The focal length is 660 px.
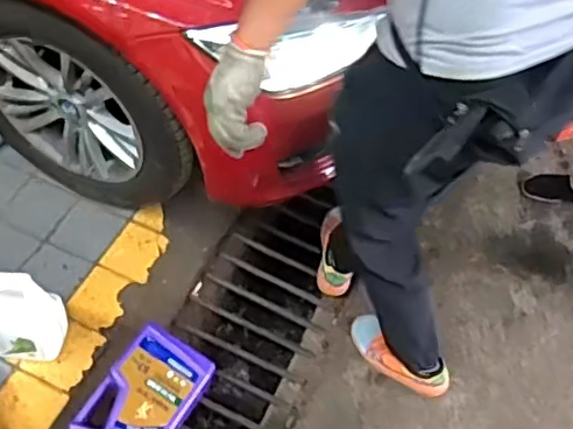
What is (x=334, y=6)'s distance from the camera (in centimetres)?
136.2

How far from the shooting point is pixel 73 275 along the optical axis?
67.43 inches

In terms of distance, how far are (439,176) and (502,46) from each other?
0.277 metres

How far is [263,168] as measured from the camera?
1688 millimetres

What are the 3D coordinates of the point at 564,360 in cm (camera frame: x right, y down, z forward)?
(72.2, 37.9, 170.2)

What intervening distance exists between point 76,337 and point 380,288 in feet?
2.430

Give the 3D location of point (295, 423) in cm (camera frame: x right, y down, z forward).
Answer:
(2.2, 49.4, 158.0)

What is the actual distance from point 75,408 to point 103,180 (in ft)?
1.937

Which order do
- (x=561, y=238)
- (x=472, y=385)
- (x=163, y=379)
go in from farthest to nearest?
(x=561, y=238)
(x=472, y=385)
(x=163, y=379)

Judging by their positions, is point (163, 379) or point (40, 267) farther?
point (40, 267)

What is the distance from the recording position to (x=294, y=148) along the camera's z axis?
62.12 inches

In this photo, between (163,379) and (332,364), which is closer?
(163,379)

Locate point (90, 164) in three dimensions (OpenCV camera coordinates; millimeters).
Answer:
(-514, -131, 1751)

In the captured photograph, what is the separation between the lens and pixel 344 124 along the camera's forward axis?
1.125 m

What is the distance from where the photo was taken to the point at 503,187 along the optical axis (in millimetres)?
2019

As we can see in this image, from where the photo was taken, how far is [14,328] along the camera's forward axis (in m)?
1.475

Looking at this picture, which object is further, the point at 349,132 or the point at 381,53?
the point at 349,132

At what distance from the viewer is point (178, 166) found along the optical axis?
1.585 meters

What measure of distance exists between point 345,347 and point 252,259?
0.378 metres

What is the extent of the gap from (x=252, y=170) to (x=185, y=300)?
0.385m

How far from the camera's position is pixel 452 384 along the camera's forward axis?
164.1cm

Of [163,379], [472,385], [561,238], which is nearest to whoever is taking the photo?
[163,379]

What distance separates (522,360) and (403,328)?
1.484 ft
